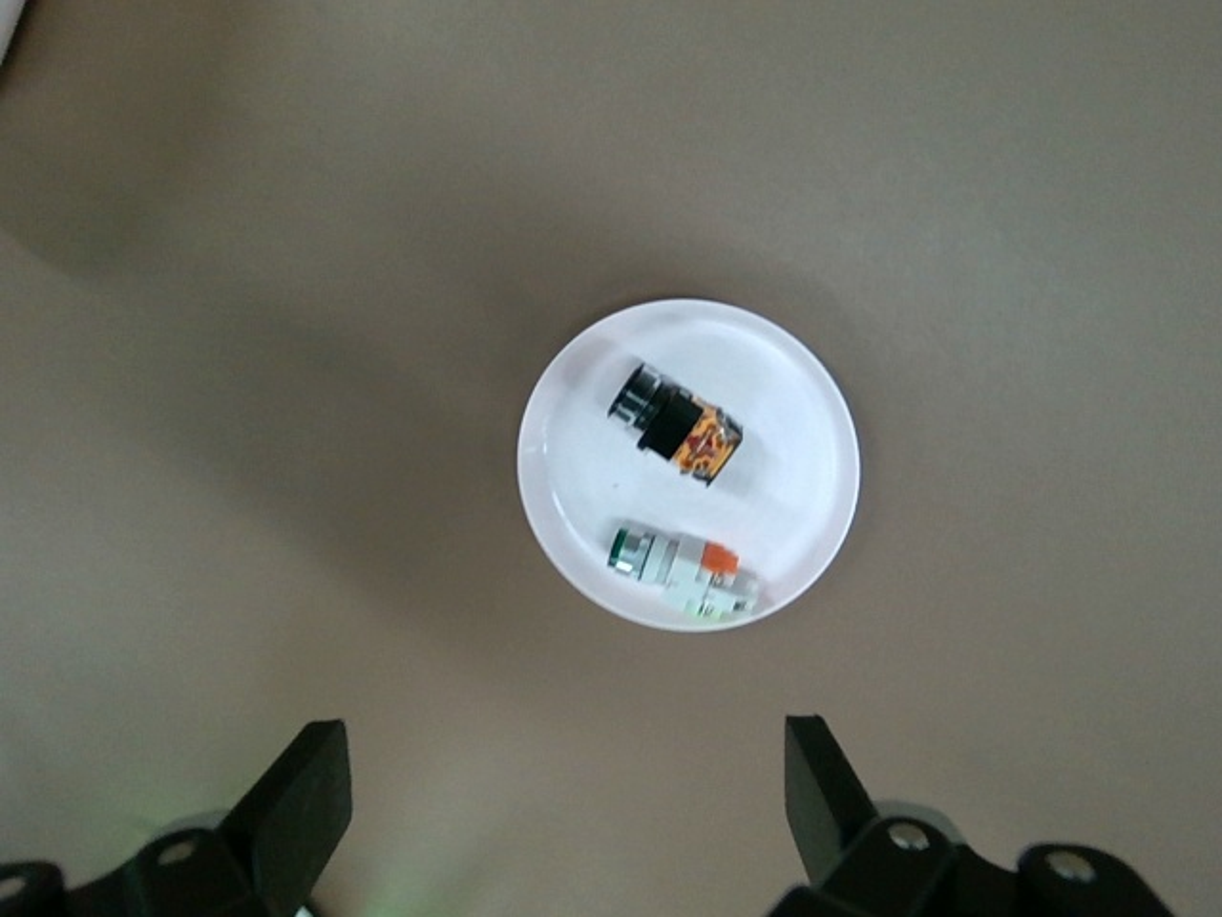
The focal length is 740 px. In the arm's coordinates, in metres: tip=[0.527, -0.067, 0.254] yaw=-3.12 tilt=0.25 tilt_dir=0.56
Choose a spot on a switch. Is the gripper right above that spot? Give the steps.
Switch: pixel (676, 426)
Going straight down, the gripper lands at: (688, 468)
Offset right in the picture ≈ -0.007 m
Offset up in the picture ≈ 0.022 m
Picture right, in the arm's axes = (cos(yaw), sin(yaw)) = (cos(-3.12), sin(-3.12)) = (-1.000, -0.022)
Picture up, in the arm's axes = (-sin(yaw), cos(yaw)) = (0.022, -1.000)
Move = offset right * picture right + offset up * picture up = -0.007 * (-1.000, -0.022) + 0.022 * (0.022, -1.000) = (0.007, -0.022) m
Target = tip + move = (0.527, -0.067) + (0.007, -0.022) = (0.534, -0.089) m
Distance to move = sqrt(0.007^2 + (-0.022)^2) = 0.023 m
Lined up (within 0.02 m)? 0.023 >= 0.02, so no
